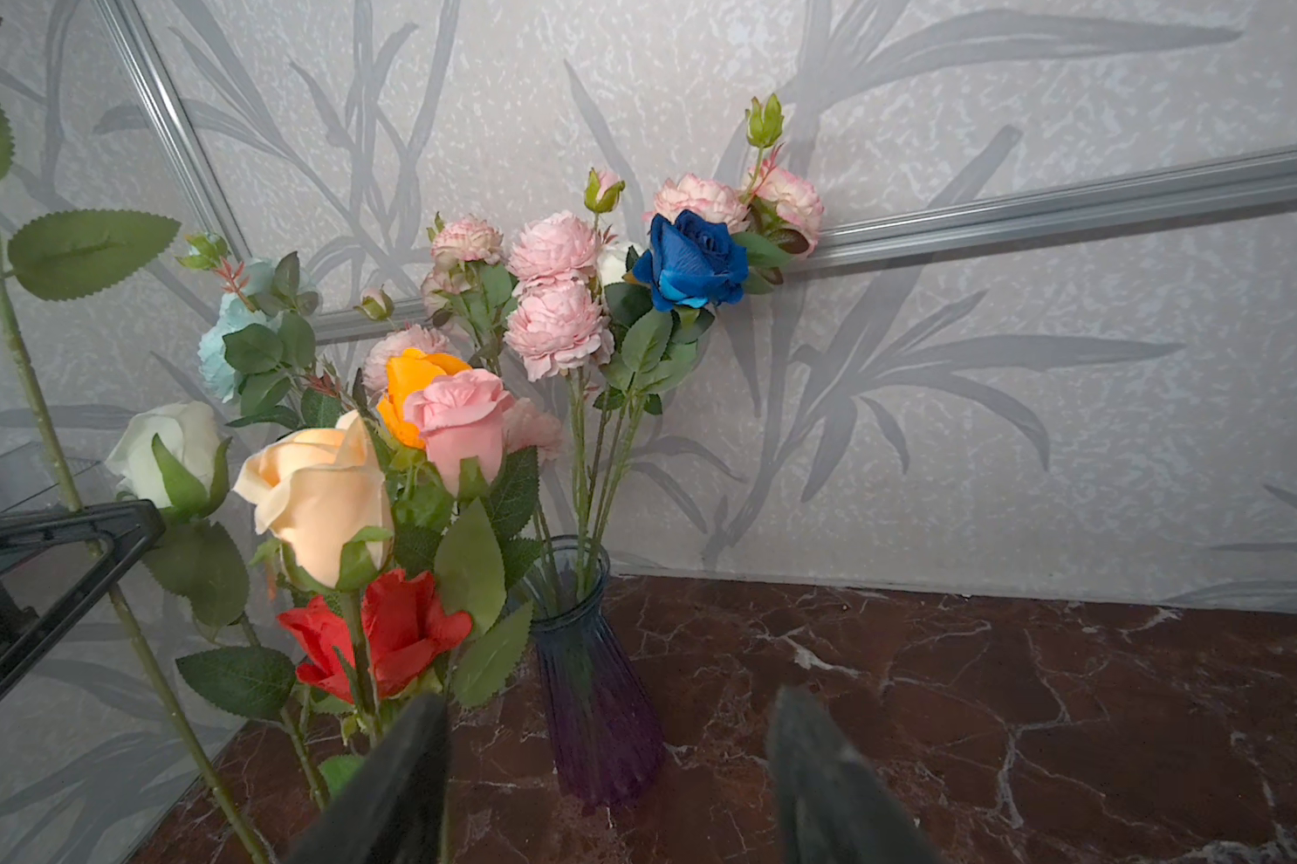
### In this photo, which edge of the cream rose at 313,486 faces toward the dark vase: left or right?
right

### After a left-right mirror of this image, would the cream rose at 313,486 sit in the left or right half?
right

### If the gripper always grabs whichever remaining object is closest to the camera, would it grab the cream rose at 313,486 earlier than the dark vase?
yes

